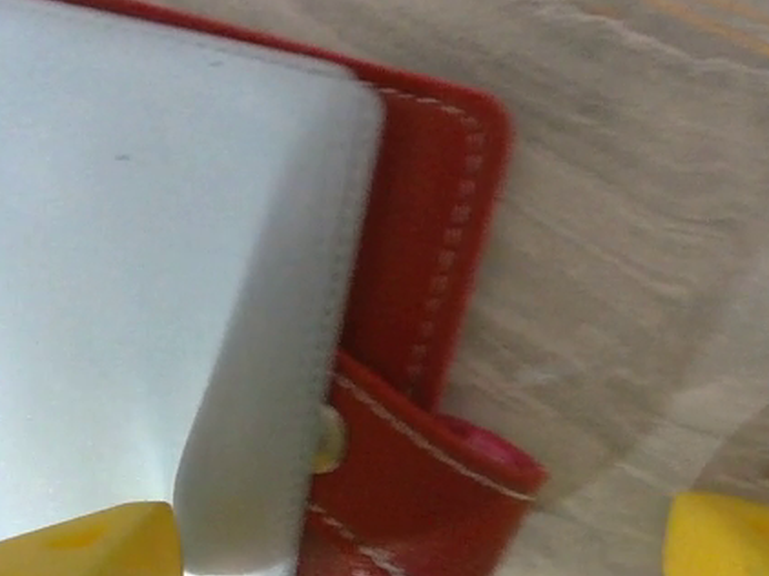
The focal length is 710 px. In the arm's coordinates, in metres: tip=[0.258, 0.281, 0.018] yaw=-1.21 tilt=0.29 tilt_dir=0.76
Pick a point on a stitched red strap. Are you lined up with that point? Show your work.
Stitched red strap: at (432, 500)
Where the gripper would land: (424, 532)
Error right in the picture ≈ 0.002 m
Error up in the picture ≈ 0.008 m
Picture right, in the arm's axes = (cos(yaw), sin(yaw)) = (cos(-1.21), sin(-1.21)) = (0.353, -0.936)
Picture up, in the arm's axes = (-sin(yaw), cos(yaw)) = (0.936, 0.353)
Move = error right · picture right + error up · picture up = 0.002 · (0.353, -0.936) + 0.008 · (0.936, 0.353) = (0.008, 0.001) m
Goal = tip + move = (0.258, 0.281) + (0.008, 0.001) = (0.266, 0.282) m
Distance to move = √(0.008² + 0.001²) = 0.008 m
Lined up (within 0.02 m)? 0.008 < 0.02, so yes
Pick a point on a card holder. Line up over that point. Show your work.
Card holder: at (414, 226)
Where the gripper would land: (424, 532)
Error right in the picture ≈ 0.000 m
Error up in the picture ≈ 0.040 m
Picture right, in the arm's axes = (cos(yaw), sin(yaw)) = (cos(-1.21), sin(-1.21)) = (0.353, -0.936)
Picture up, in the arm's axes = (-sin(yaw), cos(yaw)) = (0.936, 0.353)
Move = error right · picture right + error up · picture up = 0.000 · (0.353, -0.936) + 0.040 · (0.936, 0.353) = (0.037, 0.014) m
Goal = tip + move = (0.258, 0.281) + (0.037, 0.014) = (0.295, 0.295) m
Distance to move = √(0.037² + 0.014²) = 0.040 m
Lined up before the move (within 0.02 m)? 0.040 ≥ 0.02, so no
